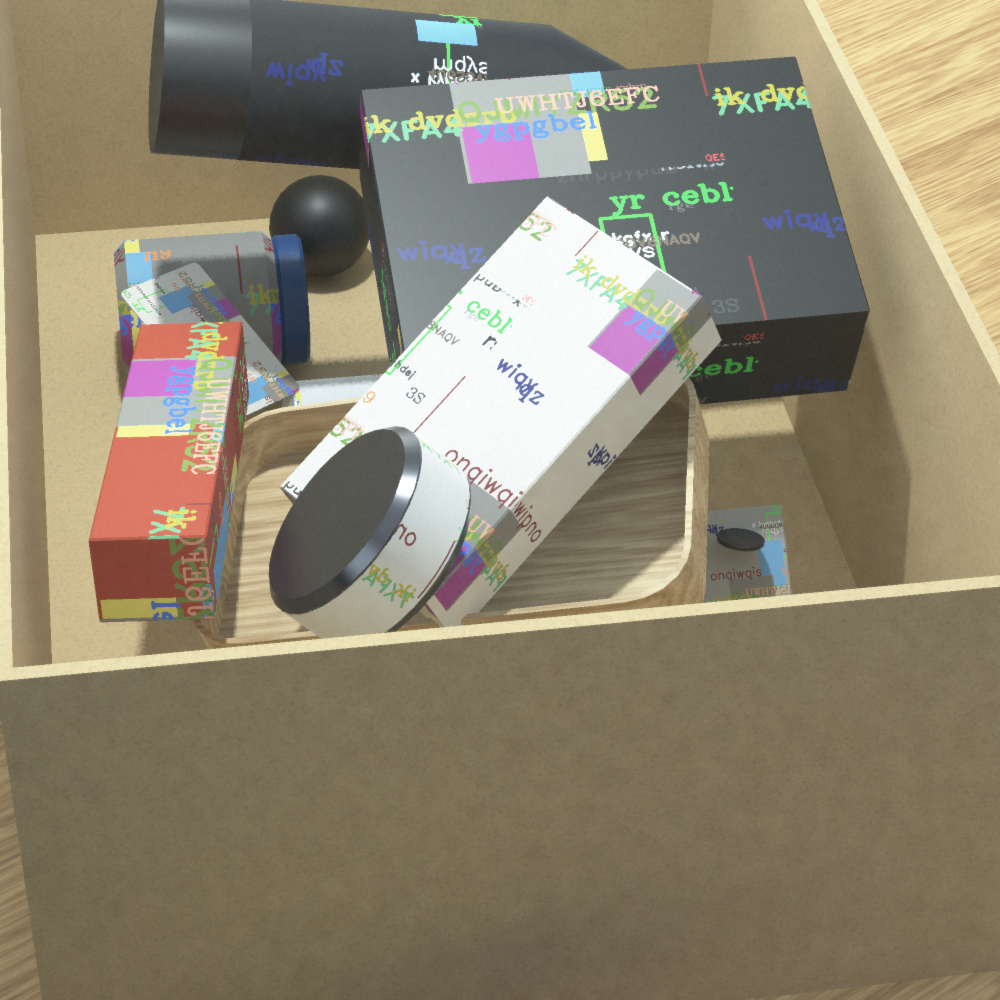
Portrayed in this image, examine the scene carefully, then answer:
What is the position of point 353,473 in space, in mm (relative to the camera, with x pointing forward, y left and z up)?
(981, 57, 10)

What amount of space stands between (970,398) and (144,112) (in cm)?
56.6

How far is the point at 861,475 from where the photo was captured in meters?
1.214

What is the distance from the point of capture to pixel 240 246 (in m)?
1.320

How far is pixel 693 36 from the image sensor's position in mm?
1441

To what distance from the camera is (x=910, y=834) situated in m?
0.997

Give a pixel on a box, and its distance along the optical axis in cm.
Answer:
(643, 181), 112.7 cm

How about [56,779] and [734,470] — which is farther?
[734,470]

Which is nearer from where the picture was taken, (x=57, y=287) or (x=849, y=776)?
(x=849, y=776)

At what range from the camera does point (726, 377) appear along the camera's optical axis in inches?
44.07

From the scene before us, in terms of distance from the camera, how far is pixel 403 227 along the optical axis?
1106 mm

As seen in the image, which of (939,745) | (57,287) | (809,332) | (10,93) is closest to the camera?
(939,745)

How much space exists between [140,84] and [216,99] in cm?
25.5

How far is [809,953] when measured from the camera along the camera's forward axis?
1034 mm

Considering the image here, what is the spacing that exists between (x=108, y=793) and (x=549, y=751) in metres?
0.161

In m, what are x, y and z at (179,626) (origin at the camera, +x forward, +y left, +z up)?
(1.207, 0.152, -0.060)

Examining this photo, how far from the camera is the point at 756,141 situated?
1.144 metres

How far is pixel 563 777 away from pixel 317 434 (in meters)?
0.264
